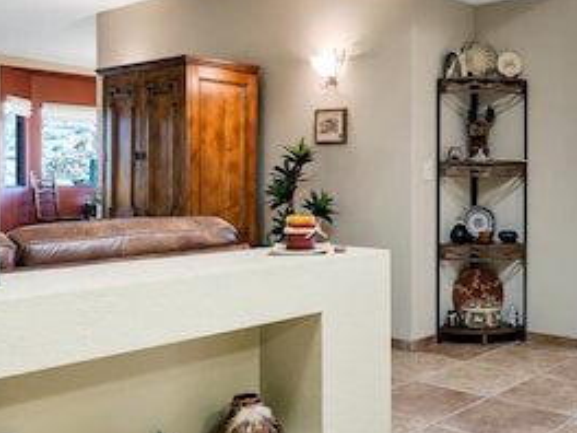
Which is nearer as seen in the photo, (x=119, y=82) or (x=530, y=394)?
(x=530, y=394)

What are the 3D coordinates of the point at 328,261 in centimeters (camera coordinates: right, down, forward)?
(15, 16, 250)

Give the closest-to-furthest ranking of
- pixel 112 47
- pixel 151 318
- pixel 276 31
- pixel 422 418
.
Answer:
1. pixel 151 318
2. pixel 422 418
3. pixel 276 31
4. pixel 112 47

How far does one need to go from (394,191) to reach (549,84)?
1256 millimetres

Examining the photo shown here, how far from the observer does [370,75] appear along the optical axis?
474cm

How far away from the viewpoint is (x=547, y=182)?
14.6ft

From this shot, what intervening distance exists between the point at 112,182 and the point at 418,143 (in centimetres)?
272

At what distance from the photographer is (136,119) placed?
5752 mm

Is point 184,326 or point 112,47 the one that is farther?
point 112,47

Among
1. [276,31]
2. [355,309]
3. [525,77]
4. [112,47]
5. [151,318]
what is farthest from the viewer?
[112,47]

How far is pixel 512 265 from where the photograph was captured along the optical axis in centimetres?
471

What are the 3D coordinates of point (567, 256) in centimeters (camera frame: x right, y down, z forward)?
(182, 27, 436)

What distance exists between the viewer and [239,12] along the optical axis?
5.76 meters

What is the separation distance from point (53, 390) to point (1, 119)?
8602mm

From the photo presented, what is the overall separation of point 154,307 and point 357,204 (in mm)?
2950

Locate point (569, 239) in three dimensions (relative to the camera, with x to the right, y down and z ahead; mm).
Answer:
(1832, 154, 4341)

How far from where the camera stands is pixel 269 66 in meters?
5.52

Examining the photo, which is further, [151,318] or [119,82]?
[119,82]

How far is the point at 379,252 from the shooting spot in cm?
267

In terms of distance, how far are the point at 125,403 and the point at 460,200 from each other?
3.12m

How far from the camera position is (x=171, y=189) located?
541cm

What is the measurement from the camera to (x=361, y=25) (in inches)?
189

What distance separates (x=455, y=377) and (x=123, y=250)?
2.07m
